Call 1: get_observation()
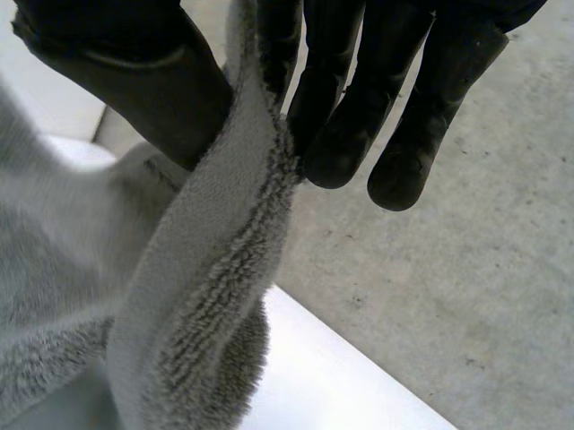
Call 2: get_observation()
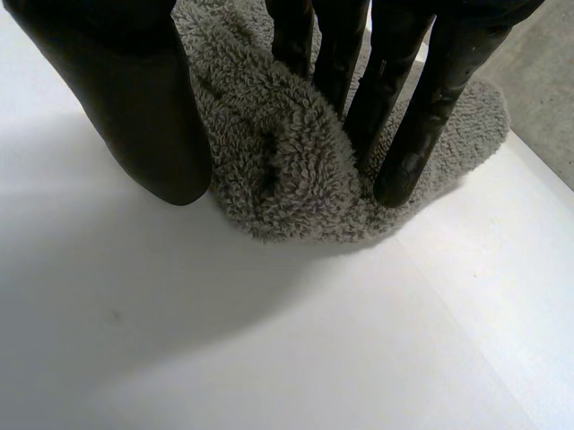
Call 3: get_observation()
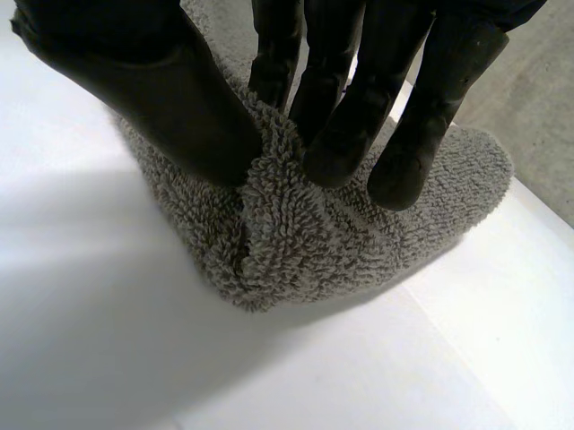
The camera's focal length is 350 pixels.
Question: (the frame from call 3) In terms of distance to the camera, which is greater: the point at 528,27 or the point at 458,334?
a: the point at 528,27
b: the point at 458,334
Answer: a

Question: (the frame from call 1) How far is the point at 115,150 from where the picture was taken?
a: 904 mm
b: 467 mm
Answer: a

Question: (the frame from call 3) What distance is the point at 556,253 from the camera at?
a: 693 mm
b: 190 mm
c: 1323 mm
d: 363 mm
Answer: d

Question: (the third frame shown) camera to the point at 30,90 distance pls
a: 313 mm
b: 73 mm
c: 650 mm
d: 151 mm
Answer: d

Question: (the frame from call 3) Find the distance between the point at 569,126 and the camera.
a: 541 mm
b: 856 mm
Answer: a

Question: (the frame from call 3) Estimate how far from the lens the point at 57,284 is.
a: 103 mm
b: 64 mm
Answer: a

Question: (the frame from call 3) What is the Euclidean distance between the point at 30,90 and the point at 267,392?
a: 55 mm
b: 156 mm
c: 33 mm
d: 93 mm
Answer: b

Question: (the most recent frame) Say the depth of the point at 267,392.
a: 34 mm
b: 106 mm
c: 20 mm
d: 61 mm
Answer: b

